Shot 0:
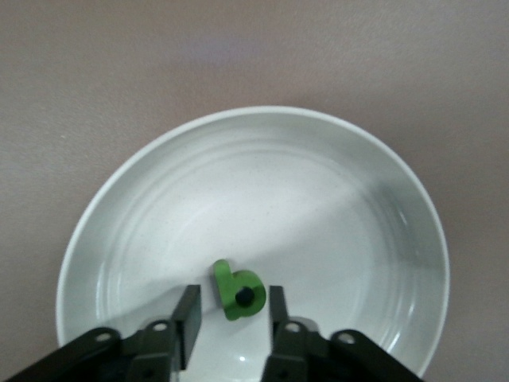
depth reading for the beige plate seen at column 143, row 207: 0.153 m
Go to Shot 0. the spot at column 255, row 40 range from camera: 0.160 m
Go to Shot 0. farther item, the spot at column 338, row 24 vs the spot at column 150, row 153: the spot at column 338, row 24
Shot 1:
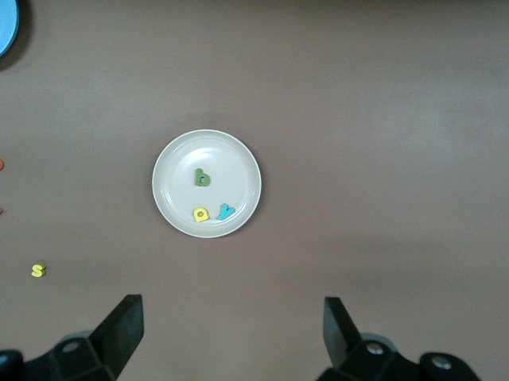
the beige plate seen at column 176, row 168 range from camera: 0.576 m
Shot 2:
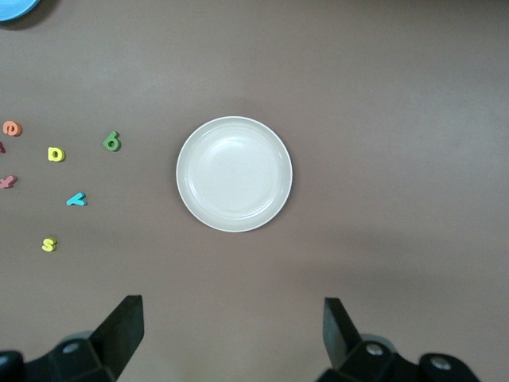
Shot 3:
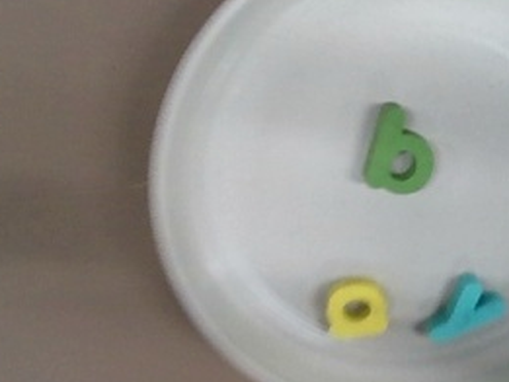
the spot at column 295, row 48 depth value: 0.272 m
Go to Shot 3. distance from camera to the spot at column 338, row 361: 0.315 m
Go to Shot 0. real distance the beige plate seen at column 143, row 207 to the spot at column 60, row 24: 0.096 m
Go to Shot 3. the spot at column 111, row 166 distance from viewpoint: 0.300 m
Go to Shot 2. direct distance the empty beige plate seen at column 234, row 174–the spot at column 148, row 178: 0.155 m
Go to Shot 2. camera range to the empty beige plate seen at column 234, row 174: 0.546 m
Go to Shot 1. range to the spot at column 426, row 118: 0.577 m
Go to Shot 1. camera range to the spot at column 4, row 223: 0.591 m
